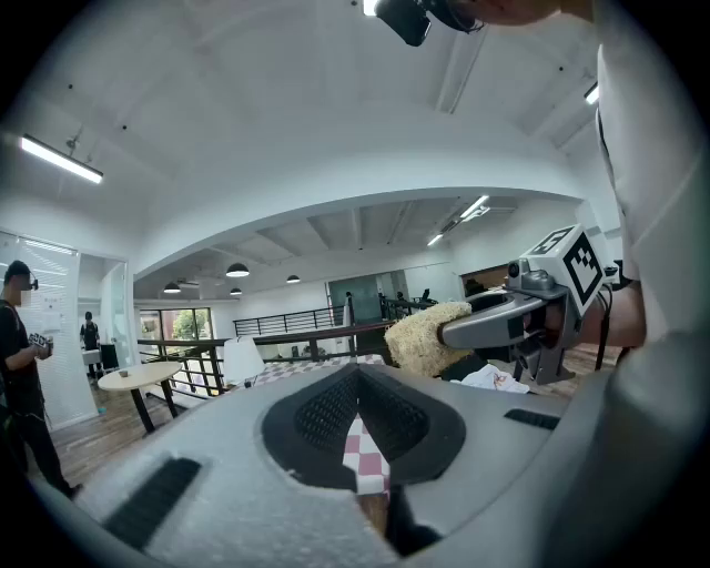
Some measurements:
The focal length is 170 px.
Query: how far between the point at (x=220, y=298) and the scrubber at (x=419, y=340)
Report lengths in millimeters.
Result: 7339 millimeters
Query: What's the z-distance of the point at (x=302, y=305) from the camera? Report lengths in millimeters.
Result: 6749 millimeters from the camera.
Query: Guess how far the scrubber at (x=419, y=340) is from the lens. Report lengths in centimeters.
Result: I'd say 14.5 centimeters.
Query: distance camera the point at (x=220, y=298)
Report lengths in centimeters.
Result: About 532.4 centimeters.
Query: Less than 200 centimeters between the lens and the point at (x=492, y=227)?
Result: no
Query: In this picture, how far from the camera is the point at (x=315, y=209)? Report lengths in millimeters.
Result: Somewhere near 1543 millimeters.
